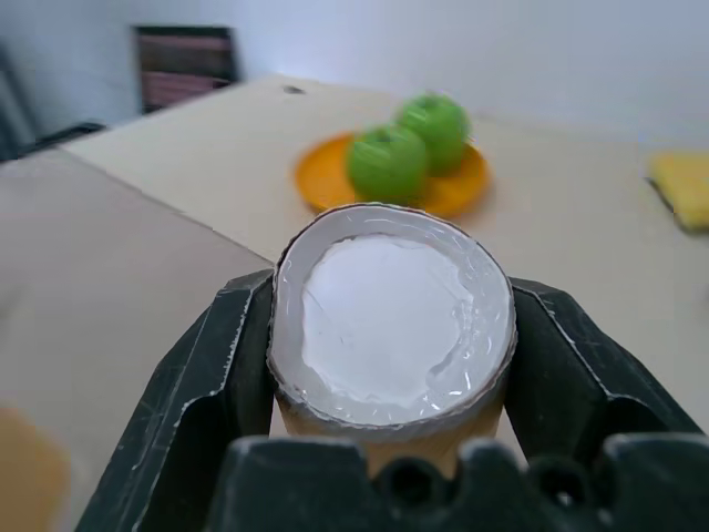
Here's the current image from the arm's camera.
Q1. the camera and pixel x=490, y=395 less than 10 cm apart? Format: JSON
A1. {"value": true}

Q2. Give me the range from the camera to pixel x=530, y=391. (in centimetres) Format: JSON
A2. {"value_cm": 7.7}

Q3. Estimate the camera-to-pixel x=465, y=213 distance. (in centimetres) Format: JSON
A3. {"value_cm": 40.9}

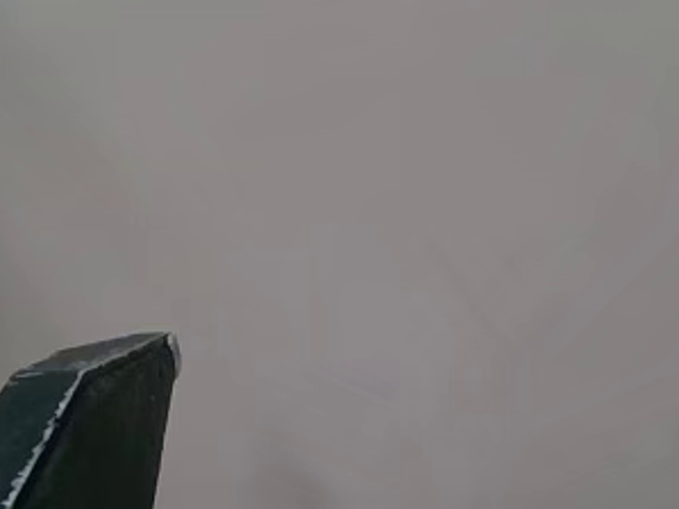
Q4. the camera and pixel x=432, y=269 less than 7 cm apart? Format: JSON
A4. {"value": false}

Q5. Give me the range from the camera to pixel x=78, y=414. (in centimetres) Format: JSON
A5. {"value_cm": 7.1}

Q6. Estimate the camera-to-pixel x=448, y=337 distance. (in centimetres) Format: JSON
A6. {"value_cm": 16.6}

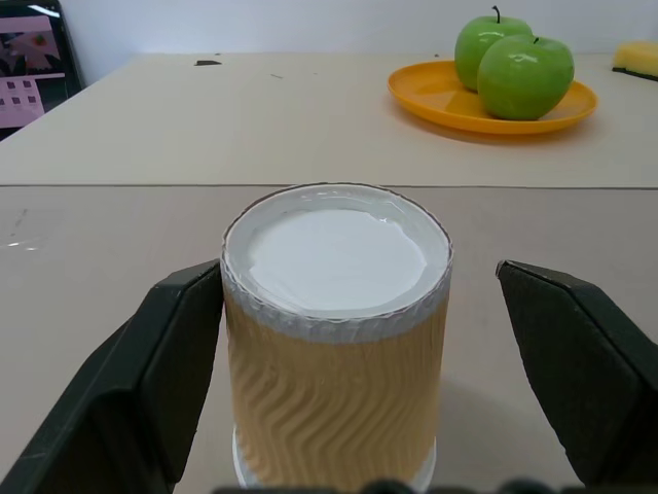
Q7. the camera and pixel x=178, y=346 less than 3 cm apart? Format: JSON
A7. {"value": false}

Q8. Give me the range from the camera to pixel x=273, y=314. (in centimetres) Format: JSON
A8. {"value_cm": 7.9}

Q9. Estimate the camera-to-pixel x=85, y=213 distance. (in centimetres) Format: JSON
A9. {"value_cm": 26.3}

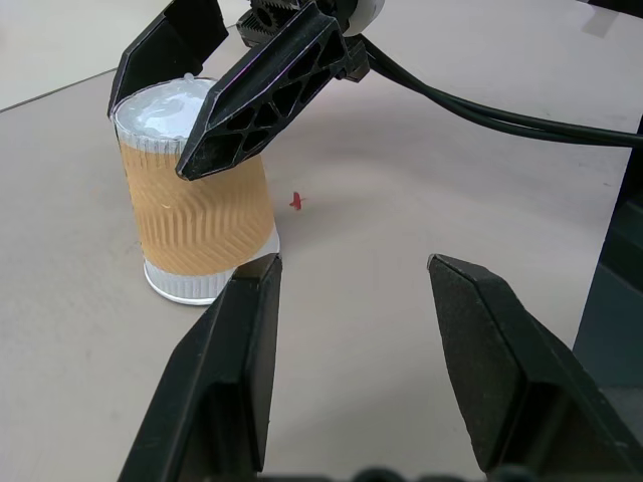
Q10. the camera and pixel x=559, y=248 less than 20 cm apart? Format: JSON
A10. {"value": false}

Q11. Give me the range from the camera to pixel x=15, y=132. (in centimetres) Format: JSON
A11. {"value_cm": 26.6}

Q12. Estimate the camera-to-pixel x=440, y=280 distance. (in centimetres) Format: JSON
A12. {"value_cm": 9.6}

